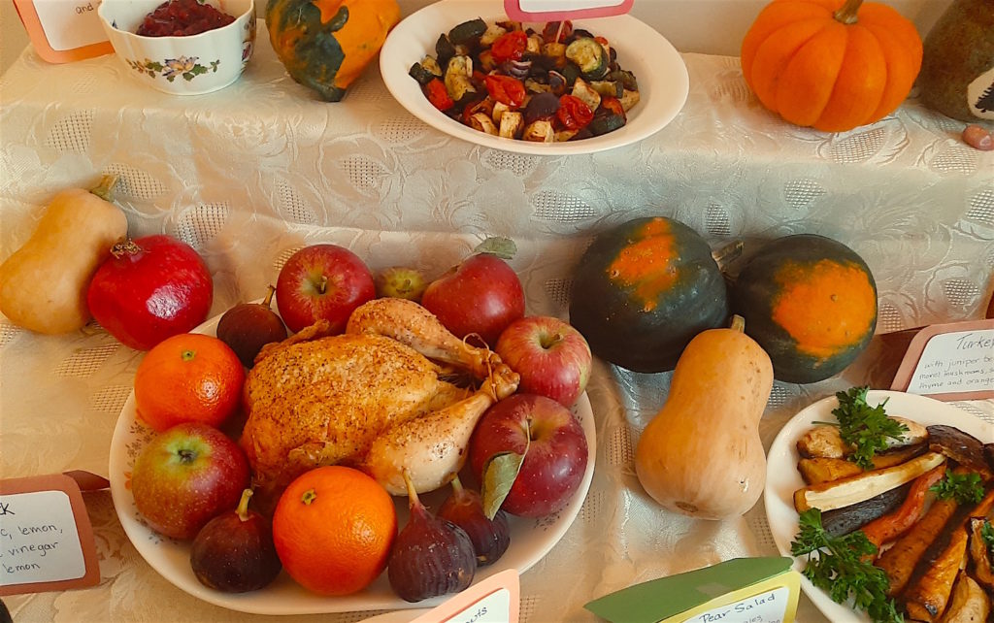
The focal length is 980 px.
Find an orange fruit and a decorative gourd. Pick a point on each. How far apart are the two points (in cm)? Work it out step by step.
Orange fruit: at (334, 530), depth ≈ 55.3 cm
Decorative gourd: at (709, 429), depth ≈ 62.0 cm
Gap in the image plane ≈ 23.2 cm
Depth gap = 62.0 - 55.3 = 6.7 cm
Total distance = sqrt(gap in the image plane^2 + depth gap^2) = sqrt(23.2^2 + 6.7^2) = 24.1 cm
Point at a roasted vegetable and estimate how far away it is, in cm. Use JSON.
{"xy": [864, 484], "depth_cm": 64.8}
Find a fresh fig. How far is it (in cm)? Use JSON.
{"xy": [429, 554], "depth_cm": 55.3}
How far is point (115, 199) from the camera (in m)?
0.759
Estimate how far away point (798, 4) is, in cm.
70.3
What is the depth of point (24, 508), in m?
0.582
